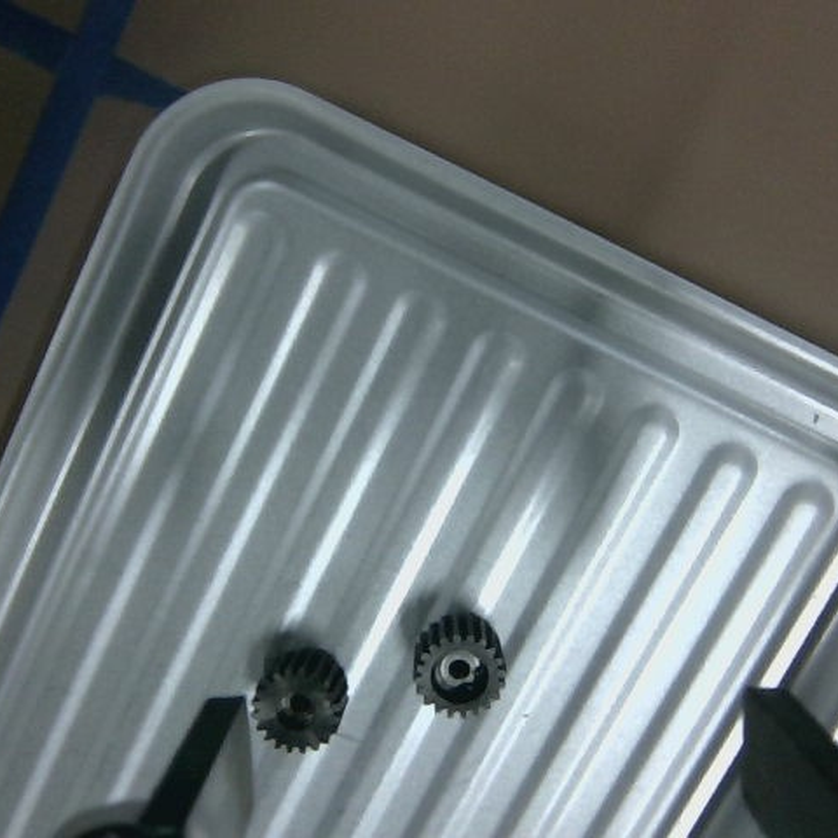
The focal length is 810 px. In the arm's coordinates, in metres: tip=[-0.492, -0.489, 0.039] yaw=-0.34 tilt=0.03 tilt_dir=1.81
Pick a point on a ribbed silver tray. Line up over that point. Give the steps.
Ribbed silver tray: pixel (603, 313)
Where the gripper would land: (484, 651)
Offset right in the image ≈ 0.029 m
Offset up in the image ≈ 0.079 m
Image right, in the arm's axes = (cos(yaw), sin(yaw)) = (cos(-0.34), sin(-0.34)) = (0.943, -0.333)
Image up, in the arm's axes = (-sin(yaw), cos(yaw)) = (0.333, 0.943)
Move = offset right * image right + offset up * image up = 0.029 * (0.943, -0.333) + 0.079 * (0.333, 0.943) = (0.054, 0.065) m
Goal = tip + move = (-0.492, -0.489) + (0.054, 0.065) = (-0.438, -0.424) m
Length of the move = sqrt(0.054^2 + 0.065^2) = 0.085 m
Lined up to begin with (within 0.02 m)? 0.085 >= 0.02, so no
